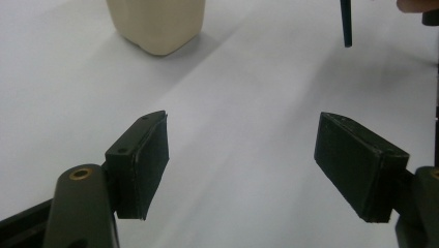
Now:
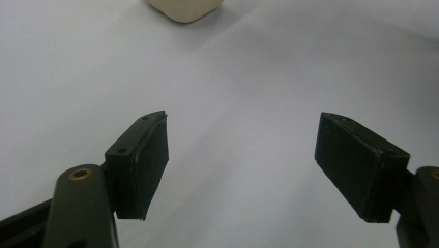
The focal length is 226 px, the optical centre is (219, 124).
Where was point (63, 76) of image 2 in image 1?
[35, 126]
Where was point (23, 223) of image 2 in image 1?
on the gripper
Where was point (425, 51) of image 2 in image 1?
[404, 65]
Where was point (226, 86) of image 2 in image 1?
[209, 121]
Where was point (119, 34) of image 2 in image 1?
[94, 72]
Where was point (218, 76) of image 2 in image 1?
[201, 111]
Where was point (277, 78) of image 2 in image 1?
[262, 106]
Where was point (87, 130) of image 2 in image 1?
hidden
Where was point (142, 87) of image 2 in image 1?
[121, 130]
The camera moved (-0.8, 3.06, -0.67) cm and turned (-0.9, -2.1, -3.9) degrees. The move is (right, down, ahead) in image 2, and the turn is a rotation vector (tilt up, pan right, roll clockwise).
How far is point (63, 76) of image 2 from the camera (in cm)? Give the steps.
Match in image 1: (35, 126)
Lens distortion: small
Without the rotation = (35, 126) rotated by (0.9, 2.1, 3.9) degrees = (49, 111)
Shift in y = 111 − 76 = 35 px
Pixels from centre = 111 − 124 = -13 px
Depth = (focal length × move down − pixels from centre × move ahead) ÷ shift = (226 × 3.06 − (-13) × (-0.67)) ÷ 35 = (691.56 − 8.71) ÷ 35 = 682.85 ÷ 35 = 19.5 cm
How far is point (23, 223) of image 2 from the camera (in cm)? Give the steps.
Match in image 1: it moves with the camera, so can't triangulate
Depth by eye ≈ 5.8 cm
